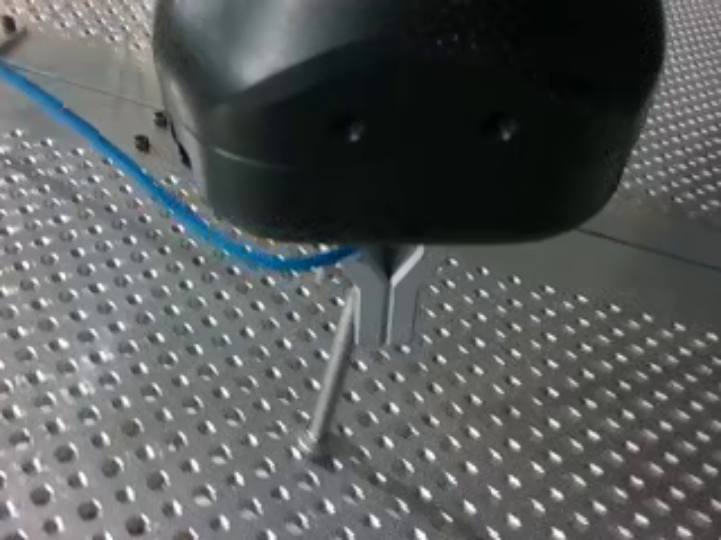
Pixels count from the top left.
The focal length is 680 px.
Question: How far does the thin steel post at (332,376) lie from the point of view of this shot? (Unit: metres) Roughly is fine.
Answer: About 0.27 m.

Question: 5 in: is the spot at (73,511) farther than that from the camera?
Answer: Yes.

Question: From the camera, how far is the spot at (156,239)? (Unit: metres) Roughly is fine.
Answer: About 0.38 m.

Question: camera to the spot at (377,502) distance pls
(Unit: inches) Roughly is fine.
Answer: About 12 in.

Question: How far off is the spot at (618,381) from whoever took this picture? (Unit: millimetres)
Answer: About 377 mm.

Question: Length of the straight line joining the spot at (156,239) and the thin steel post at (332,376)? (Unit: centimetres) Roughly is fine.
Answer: About 16 cm.

